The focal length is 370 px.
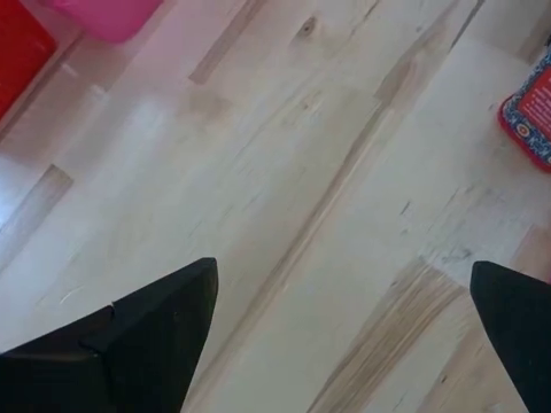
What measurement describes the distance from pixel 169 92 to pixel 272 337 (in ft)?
0.55

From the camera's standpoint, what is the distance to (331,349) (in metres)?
0.19

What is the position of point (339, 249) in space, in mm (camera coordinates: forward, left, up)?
(202, -35, -24)

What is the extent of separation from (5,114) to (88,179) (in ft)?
0.28

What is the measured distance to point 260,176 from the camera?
222mm

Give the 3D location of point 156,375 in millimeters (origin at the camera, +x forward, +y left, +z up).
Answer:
(77, 24, -34)

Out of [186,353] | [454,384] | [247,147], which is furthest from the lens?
[247,147]

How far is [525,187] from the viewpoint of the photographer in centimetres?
18.5

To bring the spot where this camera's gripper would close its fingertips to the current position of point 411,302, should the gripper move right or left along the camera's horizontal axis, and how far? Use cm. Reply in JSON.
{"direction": "right", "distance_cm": 5.0}

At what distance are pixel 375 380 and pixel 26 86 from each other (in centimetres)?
29.5

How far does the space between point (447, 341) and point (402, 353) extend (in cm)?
2.4

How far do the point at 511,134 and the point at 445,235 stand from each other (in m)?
0.07

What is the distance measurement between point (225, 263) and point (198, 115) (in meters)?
0.10

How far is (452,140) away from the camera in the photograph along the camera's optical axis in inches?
7.86

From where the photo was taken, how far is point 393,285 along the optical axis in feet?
0.63

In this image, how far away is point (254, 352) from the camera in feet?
0.66

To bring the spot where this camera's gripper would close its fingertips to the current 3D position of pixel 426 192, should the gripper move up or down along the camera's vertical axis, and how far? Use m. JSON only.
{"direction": "up", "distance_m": 0.028}

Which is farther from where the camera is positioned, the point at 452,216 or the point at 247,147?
the point at 247,147

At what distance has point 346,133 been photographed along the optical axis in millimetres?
215

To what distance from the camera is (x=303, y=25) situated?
23.6 cm

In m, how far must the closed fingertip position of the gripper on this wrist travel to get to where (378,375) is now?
0.11

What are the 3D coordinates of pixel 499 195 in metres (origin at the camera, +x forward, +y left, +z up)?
(0.188, -0.120, 0.006)

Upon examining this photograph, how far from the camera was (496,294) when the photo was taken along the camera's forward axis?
3.53 inches

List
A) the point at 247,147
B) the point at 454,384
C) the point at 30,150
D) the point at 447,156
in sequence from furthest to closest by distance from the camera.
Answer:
the point at 30,150, the point at 247,147, the point at 447,156, the point at 454,384

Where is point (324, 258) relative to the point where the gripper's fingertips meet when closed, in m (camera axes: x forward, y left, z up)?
(0.095, -0.006, -0.009)

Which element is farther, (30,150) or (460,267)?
(30,150)

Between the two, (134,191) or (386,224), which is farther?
(134,191)
